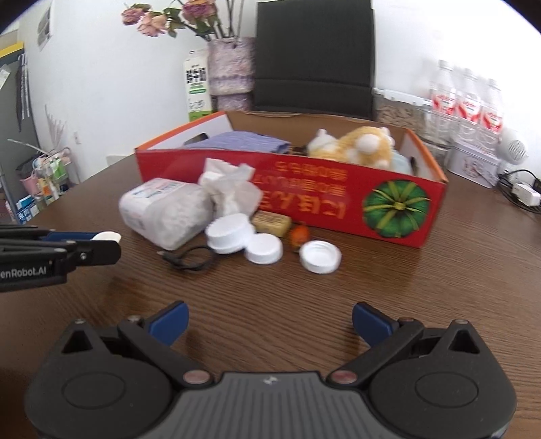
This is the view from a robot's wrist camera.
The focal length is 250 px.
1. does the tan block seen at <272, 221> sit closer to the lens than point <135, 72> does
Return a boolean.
true
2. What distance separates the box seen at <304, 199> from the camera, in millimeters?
222
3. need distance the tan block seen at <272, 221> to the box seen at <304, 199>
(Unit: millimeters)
35
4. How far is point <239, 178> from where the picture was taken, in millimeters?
204
